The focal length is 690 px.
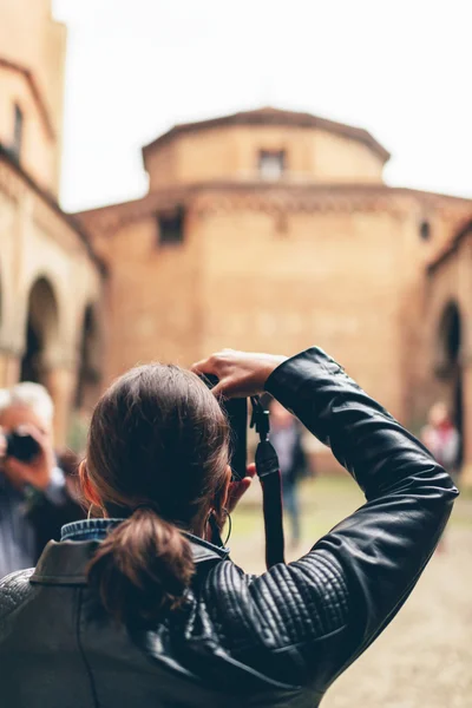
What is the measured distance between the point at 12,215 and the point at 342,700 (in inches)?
495

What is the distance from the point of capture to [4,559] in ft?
8.60

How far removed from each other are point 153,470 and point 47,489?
5.75ft

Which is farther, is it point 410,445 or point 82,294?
point 82,294

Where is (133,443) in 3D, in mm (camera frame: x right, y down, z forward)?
(-152, 133, 1030)

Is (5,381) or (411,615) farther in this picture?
(5,381)

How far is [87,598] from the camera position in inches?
37.1

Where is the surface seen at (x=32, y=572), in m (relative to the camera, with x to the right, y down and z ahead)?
(-0.32, 0.35, 1.09)

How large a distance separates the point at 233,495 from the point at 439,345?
2078 centimetres

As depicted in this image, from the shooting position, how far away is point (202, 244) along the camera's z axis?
21.6 meters

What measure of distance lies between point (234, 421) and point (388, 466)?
0.36 metres

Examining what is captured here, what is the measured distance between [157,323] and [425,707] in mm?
18483

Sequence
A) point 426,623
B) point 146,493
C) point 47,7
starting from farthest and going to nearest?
point 47,7
point 426,623
point 146,493

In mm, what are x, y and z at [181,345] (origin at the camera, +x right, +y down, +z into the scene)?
(-1703, -275, 21422)

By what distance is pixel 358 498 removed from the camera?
1423cm

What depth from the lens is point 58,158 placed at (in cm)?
2038

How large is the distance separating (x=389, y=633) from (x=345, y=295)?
1696 centimetres

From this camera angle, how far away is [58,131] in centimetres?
2030

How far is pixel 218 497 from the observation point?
1144 millimetres

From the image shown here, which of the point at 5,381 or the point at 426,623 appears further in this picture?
the point at 5,381

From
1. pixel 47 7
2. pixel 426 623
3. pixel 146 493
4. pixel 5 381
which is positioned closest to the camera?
pixel 146 493

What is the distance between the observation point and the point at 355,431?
1.10 meters

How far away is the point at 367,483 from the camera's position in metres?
1.11
